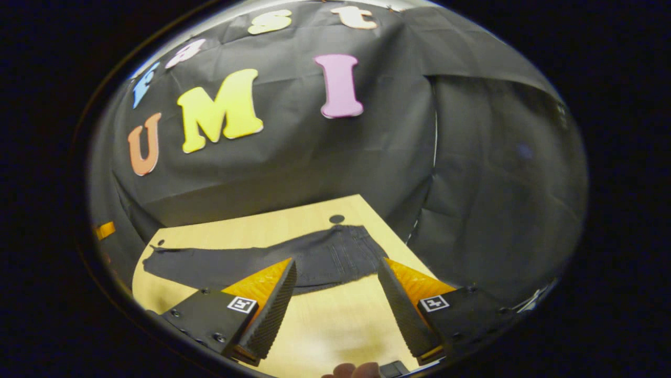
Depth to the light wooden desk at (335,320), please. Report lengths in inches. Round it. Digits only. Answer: 9
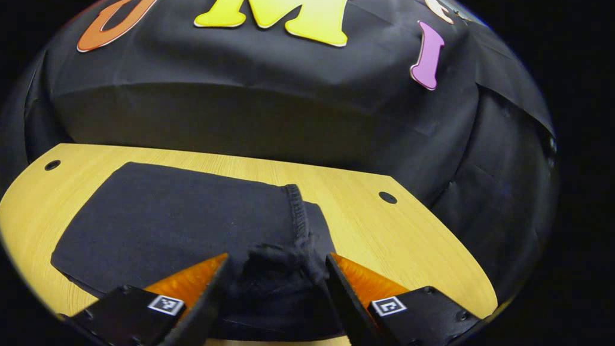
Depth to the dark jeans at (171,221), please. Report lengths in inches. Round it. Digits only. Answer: 7
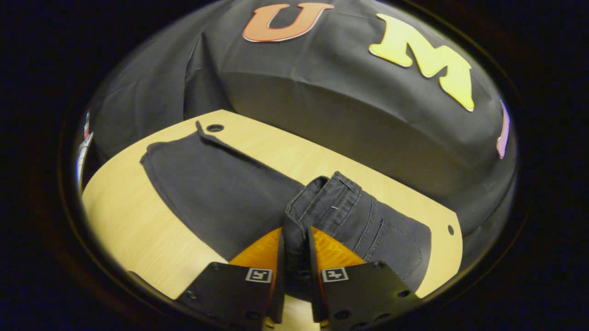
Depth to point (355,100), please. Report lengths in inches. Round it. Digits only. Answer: 12
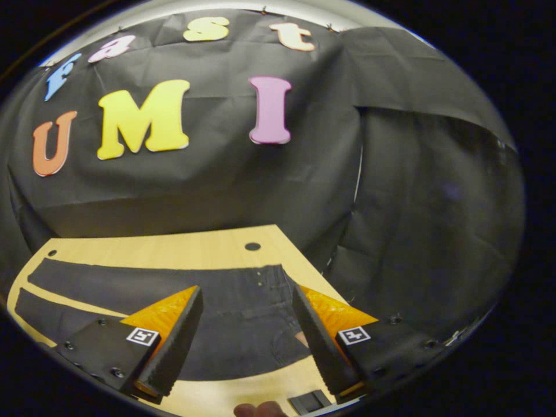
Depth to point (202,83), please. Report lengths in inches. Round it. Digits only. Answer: 18
